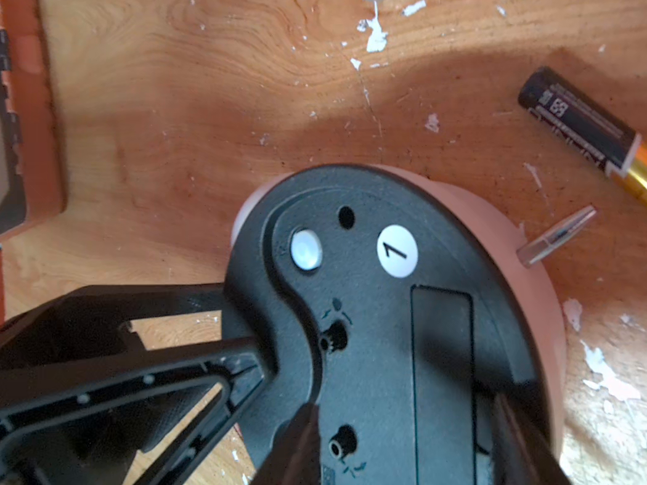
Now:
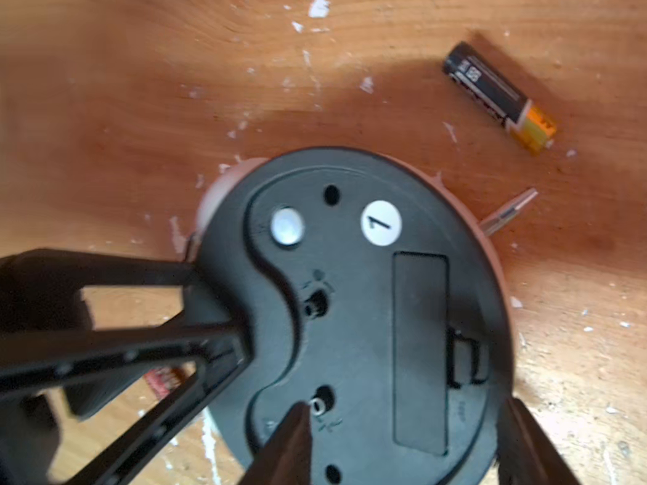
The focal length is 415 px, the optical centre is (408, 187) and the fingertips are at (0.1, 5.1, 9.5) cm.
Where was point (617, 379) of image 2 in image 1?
out of view
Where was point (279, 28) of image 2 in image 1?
[338, 67]
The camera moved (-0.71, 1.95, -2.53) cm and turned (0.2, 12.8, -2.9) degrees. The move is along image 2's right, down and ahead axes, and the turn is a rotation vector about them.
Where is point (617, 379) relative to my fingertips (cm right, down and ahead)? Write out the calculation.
Match in image 1: out of view, so can't triangulate
Estimated depth: about 15.3 cm
Right of the camera: about 7.7 cm
Down from the camera: about 6.6 cm
Offset = (right, down, depth) - fingertips = (7.7, 6.6, 15.3) - (0.1, 5.1, 9.5) = (7.6, 1.5, 5.8) cm
Would closing now pinch that exact spot? no
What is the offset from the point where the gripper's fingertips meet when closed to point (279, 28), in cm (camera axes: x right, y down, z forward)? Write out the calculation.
Match in image 1: (338, 67)
Lens distortion: small
Corrected for the turn = (338, 67) rotated by (-0.2, -12.8, 2.9) degrees = (244, 55)
Parallax in x = 244 - 279 = -35 px
Pixels from centre = 244 - 408 = -164 px
Depth = (focal length * move right - pixels from centre * move ahead) / parallax = (415 * (-0.71) - (-164) * (-2.53)) / (-35) = (-294.65 - 414.92) / (-35) = -709.57 / (-35) = 20.3 cm
Right of the camera: about -6.3 cm
Down from the camera: about -7.3 cm
Offset = (right, down, depth) - fingertips = (-6.3, -7.3, 20.3) - (0.1, 5.1, 9.5) = (-6.4, -12.4, 10.8) cm
Would closing now pinch that exact spot? no
